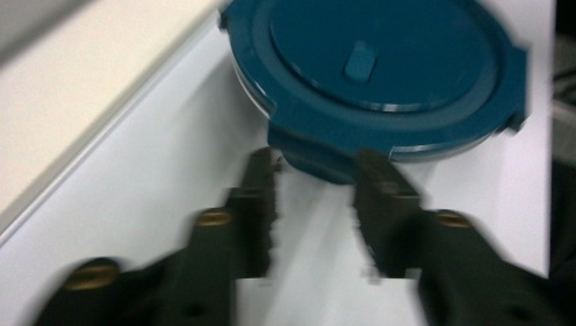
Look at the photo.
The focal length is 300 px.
[request] Could you estimate how far the dark blue clip lid near (x=381, y=61) is from the camera?
[reply] The dark blue clip lid near (x=381, y=61) lies at roughly 13.1 cm from the camera.
[request] How far from the camera would you say the spot at (x=125, y=118) is?
[reply] The spot at (x=125, y=118) has a depth from the camera of 19.2 cm.
[request] Give me the range from the camera to the spot at (x=309, y=171).
[reply] The spot at (x=309, y=171) appears at a camera distance of 17.9 cm.
[request] I want to know how far the spot at (x=46, y=38) is from the camera.
[reply] The picture puts the spot at (x=46, y=38) at a depth of 20.4 cm.
